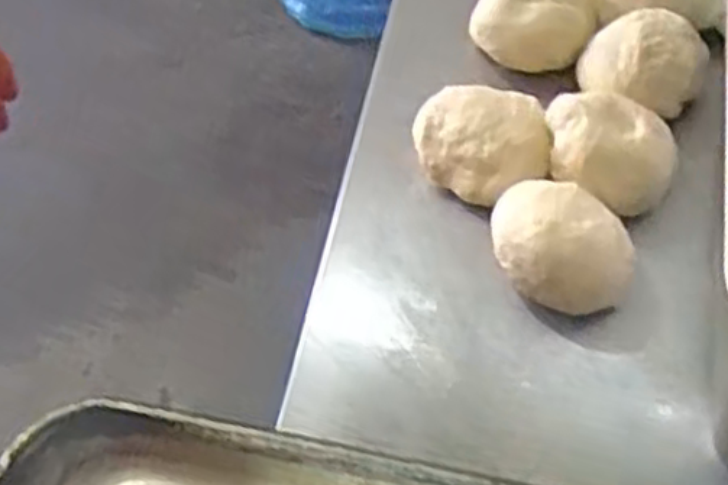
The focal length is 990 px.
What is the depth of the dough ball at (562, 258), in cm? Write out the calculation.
Endpoints: (492, 247), (634, 247)
True size ≈ 7.2 cm
Apparent size = 634 - 492 = 142 px
Depth = focal length × true size / apparent size = 990 × 7.2 / 142 = 50.2 cm
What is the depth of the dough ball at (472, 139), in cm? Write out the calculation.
Endpoints: (413, 146), (550, 146)
True size ≈ 7.6 cm
Apparent size = 550 - 413 = 137 px
Depth = focal length × true size / apparent size = 990 × 7.6 / 137 = 54.9 cm
